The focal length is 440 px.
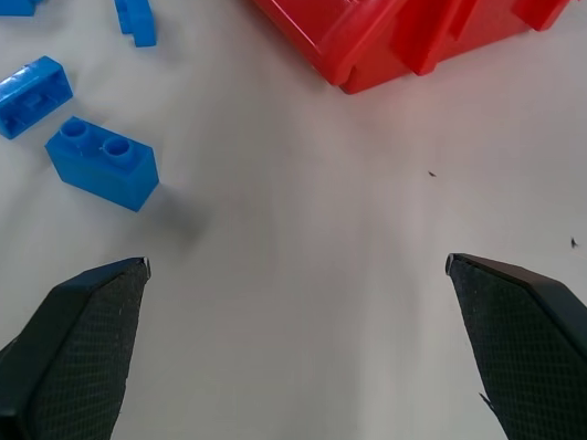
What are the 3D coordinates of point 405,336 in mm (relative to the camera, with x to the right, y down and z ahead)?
(37, 38, 143)

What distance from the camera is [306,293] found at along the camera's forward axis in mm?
148

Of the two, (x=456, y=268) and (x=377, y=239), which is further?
(x=377, y=239)

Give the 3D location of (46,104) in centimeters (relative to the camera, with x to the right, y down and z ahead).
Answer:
(-10.0, -4.7, 17.5)

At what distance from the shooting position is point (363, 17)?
0.162m

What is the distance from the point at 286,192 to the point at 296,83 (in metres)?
0.064

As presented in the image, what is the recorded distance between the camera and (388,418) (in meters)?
0.129

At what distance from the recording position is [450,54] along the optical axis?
0.743ft

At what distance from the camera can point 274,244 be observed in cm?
15.8

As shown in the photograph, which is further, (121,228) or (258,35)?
(258,35)

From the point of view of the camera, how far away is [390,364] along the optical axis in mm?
138

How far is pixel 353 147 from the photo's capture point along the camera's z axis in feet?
0.618

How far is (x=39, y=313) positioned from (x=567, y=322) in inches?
3.22

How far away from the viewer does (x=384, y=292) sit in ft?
0.497

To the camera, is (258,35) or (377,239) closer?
(377,239)

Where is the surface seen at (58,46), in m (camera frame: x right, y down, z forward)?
(-0.111, -0.081, 0.203)

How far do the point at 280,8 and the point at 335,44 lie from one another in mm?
37

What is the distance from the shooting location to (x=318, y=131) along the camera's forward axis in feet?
0.630

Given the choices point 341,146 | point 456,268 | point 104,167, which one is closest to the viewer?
point 456,268

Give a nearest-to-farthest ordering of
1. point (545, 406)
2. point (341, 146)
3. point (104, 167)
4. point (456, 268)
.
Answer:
point (545, 406)
point (456, 268)
point (104, 167)
point (341, 146)

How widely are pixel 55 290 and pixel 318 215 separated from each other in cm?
10.8

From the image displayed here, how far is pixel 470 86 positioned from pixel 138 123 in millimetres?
158

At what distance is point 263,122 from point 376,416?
12.5cm
